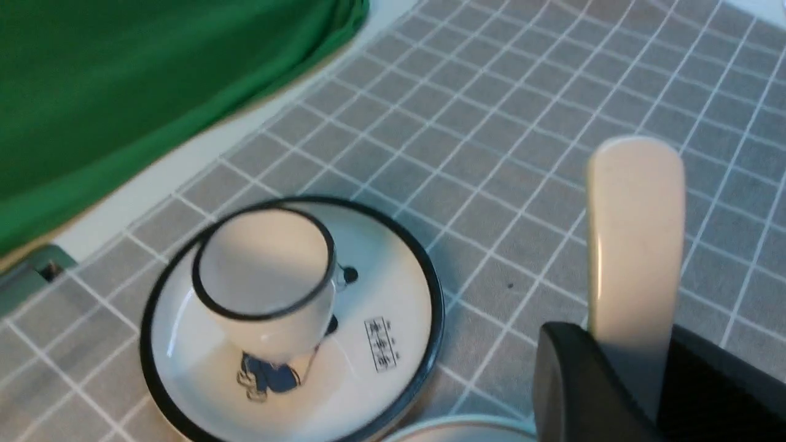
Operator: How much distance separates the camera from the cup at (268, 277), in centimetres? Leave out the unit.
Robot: 31.4
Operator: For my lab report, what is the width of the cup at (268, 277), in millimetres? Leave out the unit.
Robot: 69
